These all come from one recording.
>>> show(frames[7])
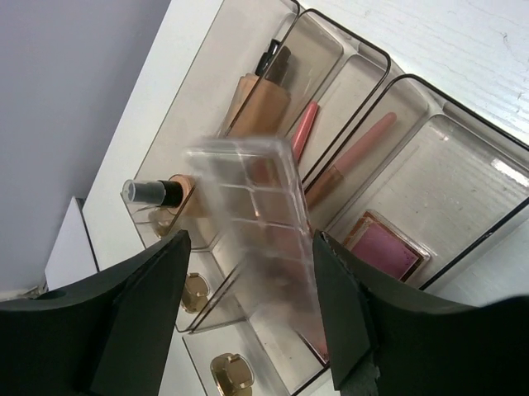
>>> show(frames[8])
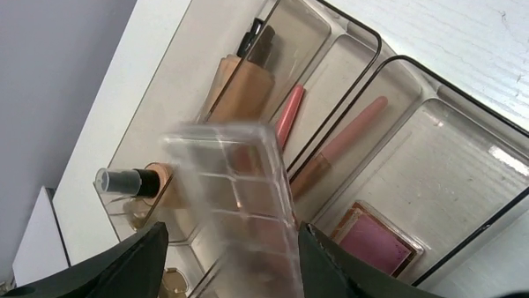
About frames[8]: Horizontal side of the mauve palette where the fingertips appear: left
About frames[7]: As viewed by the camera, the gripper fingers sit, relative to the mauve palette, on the left.
